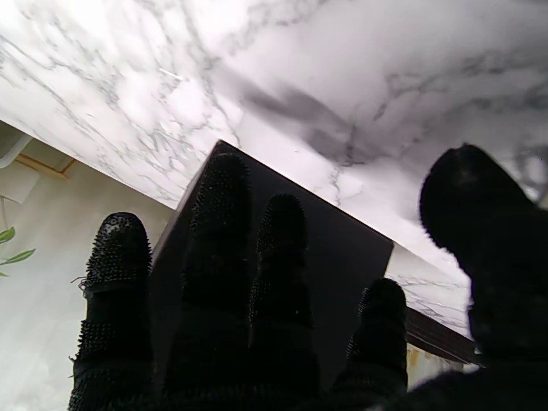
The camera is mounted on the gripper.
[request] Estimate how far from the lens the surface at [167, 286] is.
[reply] 16.3 cm
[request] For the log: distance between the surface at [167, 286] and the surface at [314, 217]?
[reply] 9.7 cm
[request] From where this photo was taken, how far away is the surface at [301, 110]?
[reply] 13.0 cm
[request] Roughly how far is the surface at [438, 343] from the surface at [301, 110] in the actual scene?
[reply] 47.2 cm
